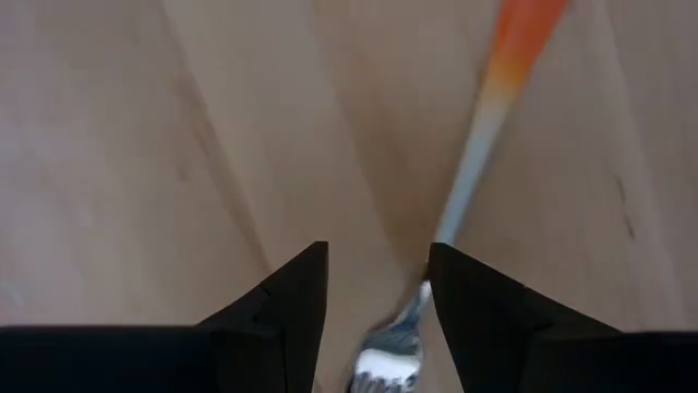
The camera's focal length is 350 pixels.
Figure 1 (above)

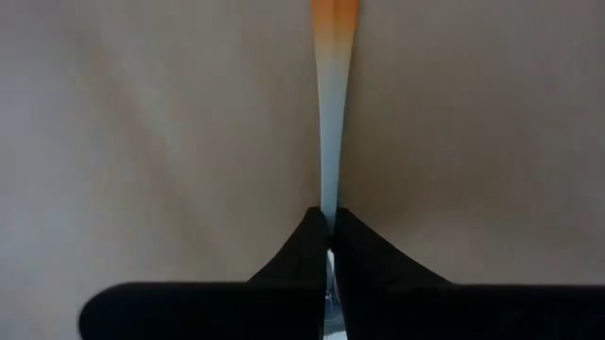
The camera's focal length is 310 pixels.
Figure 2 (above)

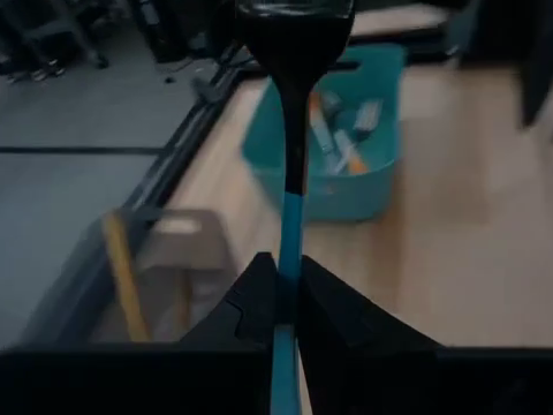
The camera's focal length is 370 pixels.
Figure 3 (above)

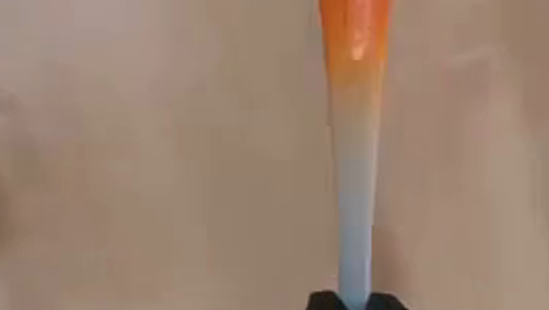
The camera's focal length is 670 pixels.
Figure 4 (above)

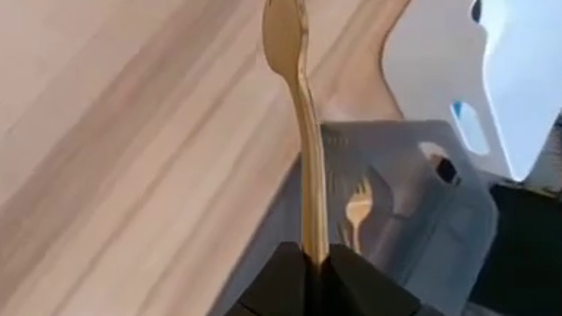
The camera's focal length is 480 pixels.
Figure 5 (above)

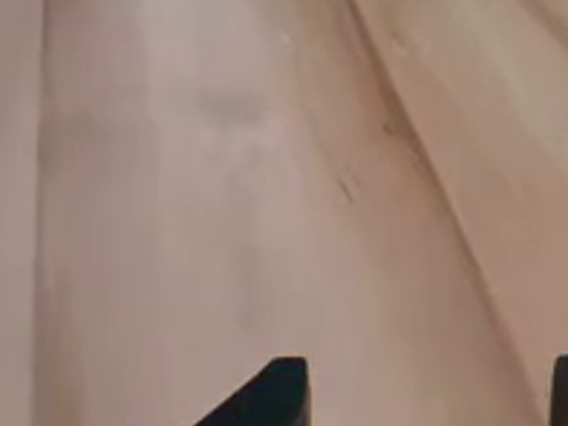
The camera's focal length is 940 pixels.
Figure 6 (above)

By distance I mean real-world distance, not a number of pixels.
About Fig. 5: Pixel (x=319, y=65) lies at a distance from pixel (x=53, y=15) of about 6.4in.
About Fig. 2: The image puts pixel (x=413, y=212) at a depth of 4.3in.
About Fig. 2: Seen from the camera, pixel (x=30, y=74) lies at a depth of 4.4in.
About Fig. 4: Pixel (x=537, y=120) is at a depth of 6.8in.
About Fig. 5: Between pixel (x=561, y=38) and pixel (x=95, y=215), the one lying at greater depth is pixel (x=561, y=38).
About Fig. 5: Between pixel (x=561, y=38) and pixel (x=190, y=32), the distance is 13.6in.
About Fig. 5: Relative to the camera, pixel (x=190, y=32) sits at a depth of 9.5in.
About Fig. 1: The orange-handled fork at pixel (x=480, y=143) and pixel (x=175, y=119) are 4.5in apart.
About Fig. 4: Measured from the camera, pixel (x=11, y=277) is 6.0in away.
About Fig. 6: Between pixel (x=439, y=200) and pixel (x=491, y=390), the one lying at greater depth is pixel (x=439, y=200).
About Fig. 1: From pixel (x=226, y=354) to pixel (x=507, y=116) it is 4.9in.
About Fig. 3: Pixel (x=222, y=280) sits 13.7in from the camera.
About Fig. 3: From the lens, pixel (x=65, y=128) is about 103.1in away.
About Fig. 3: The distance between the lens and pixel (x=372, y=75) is 17.2in.
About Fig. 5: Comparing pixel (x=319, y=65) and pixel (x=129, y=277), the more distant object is pixel (x=319, y=65).
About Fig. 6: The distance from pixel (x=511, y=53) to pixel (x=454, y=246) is 4.3in.
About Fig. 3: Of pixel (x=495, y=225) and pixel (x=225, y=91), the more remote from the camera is pixel (x=225, y=91).
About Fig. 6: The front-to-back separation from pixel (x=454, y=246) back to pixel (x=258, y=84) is 3.2in.
